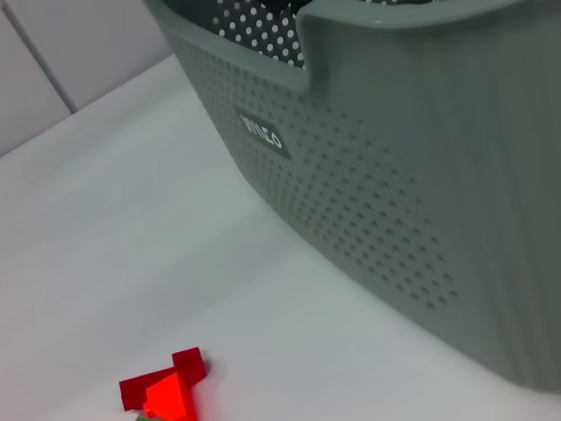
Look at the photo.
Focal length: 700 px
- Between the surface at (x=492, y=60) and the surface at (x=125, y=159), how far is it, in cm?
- ~49.0 centimeters
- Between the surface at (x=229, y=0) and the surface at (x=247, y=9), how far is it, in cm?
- ~1.6 centimeters
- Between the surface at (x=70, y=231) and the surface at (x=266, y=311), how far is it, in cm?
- ~23.3 centimeters
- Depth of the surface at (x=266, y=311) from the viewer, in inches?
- ~16.4 inches
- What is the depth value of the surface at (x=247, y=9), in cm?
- ~50.3 centimeters
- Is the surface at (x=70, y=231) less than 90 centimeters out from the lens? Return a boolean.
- true
